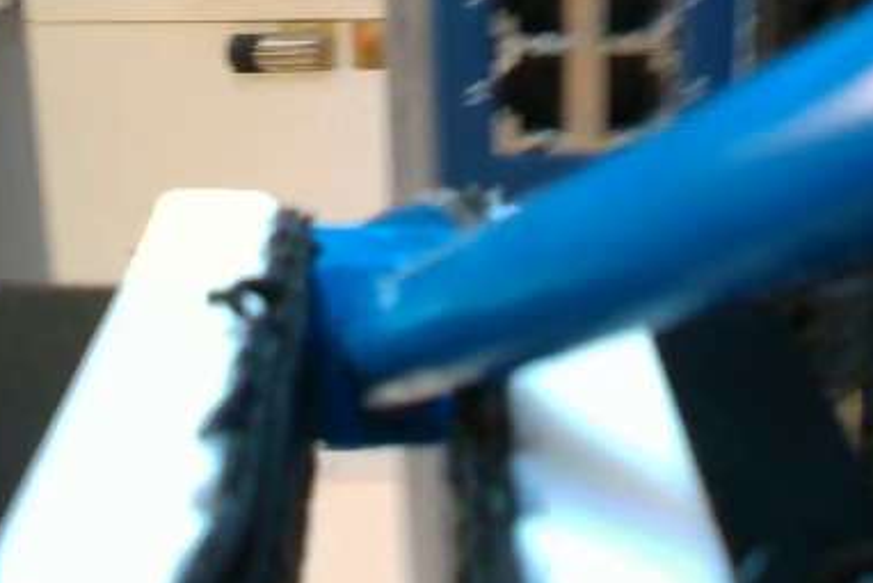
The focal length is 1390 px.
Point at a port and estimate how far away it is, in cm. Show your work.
Location: (529, 88)
Edge pixels: (530, 56), (530, 131)
Size in pixels = 131 − 56 = 75 px
Physical size ≈ 1.1 cm
Distance = focal length × physical size / size in pixels = 1390 × 1.1 / 75 = 20.4 cm
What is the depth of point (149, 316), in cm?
9.0
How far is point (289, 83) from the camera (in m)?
2.863
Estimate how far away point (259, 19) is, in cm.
281.3
